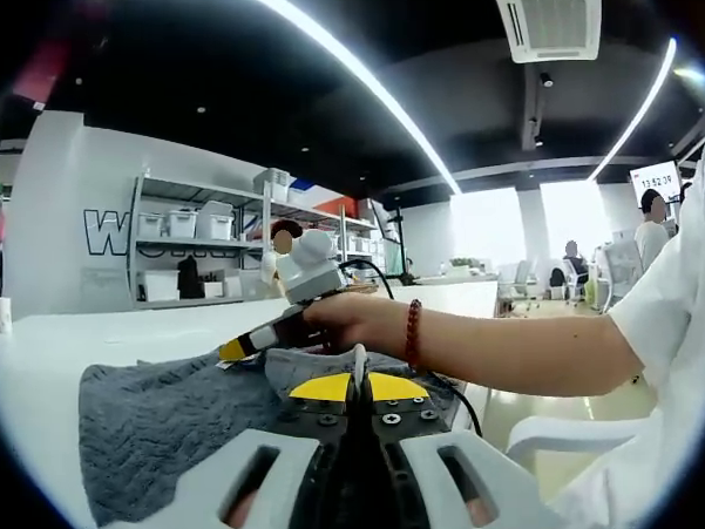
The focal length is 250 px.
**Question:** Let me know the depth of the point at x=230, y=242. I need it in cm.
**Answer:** Approximately 228.2 cm

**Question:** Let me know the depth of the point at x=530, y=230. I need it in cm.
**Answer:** Approximately 450.4 cm

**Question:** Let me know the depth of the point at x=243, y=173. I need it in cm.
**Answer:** Approximately 313.1 cm

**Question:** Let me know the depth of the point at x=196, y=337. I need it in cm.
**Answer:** Approximately 44.1 cm

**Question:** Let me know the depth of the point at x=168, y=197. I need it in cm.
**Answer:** Approximately 211.8 cm

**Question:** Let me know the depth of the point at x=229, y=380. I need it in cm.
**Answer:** Approximately 22.1 cm

